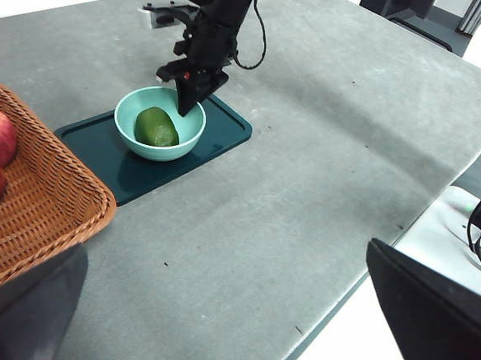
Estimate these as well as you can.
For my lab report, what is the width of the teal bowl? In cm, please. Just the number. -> 12.1
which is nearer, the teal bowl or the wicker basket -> wicker basket
